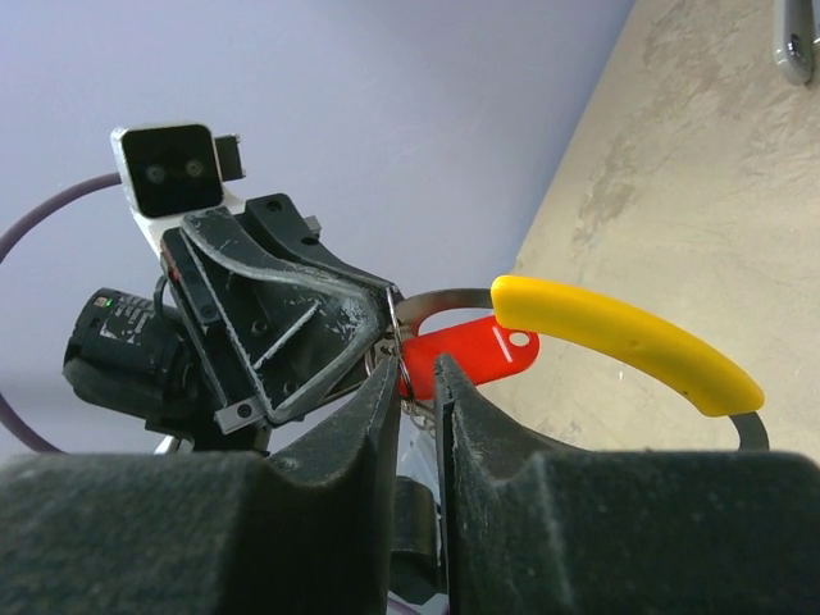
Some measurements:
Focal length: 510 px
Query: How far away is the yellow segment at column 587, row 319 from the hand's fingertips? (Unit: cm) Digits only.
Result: 5.1
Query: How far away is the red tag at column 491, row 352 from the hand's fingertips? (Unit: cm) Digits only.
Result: 2.3
